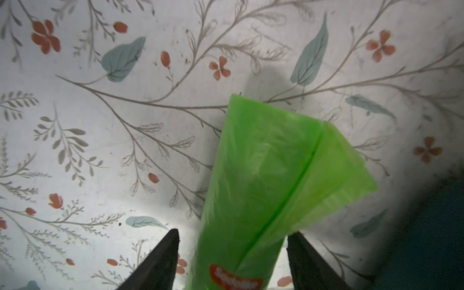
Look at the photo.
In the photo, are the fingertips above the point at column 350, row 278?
yes

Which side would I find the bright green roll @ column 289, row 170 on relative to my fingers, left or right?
right

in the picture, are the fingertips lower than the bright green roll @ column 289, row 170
yes

